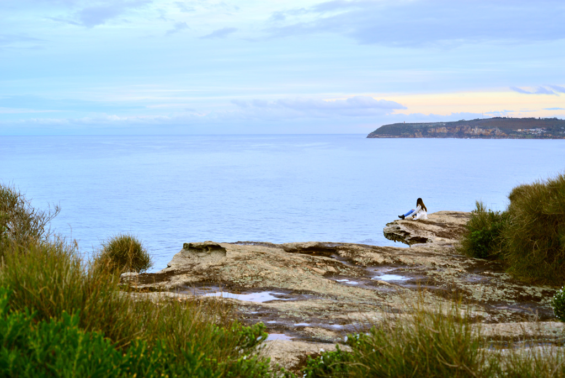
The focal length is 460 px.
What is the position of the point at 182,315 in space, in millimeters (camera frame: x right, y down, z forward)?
(-877, 1115, 4020)

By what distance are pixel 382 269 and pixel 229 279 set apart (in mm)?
4310

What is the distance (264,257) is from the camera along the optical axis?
1207 cm

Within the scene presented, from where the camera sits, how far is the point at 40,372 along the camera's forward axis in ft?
9.43

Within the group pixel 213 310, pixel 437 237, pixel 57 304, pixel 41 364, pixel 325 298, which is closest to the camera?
pixel 41 364

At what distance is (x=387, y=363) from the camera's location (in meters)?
3.75

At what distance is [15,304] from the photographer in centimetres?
372

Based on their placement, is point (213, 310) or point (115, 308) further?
point (213, 310)

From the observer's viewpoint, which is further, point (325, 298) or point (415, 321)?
point (325, 298)

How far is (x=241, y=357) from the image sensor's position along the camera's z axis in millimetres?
4203

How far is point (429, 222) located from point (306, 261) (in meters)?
10.0

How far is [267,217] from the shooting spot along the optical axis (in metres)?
43.8

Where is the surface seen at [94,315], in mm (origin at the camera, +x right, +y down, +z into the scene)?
(-1498, 1010, 3641)

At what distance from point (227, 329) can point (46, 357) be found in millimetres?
2026

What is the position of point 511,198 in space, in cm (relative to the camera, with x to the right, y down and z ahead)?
(1026, 41, 2044)

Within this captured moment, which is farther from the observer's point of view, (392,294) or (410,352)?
(392,294)

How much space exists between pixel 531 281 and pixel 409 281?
2.83 meters

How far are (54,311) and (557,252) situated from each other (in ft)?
35.1

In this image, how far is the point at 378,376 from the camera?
3.83 m

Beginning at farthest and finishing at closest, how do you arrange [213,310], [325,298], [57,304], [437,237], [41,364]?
1. [437,237]
2. [325,298]
3. [213,310]
4. [57,304]
5. [41,364]

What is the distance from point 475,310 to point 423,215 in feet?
43.0

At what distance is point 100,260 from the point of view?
189 inches

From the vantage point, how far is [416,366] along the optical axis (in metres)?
3.48
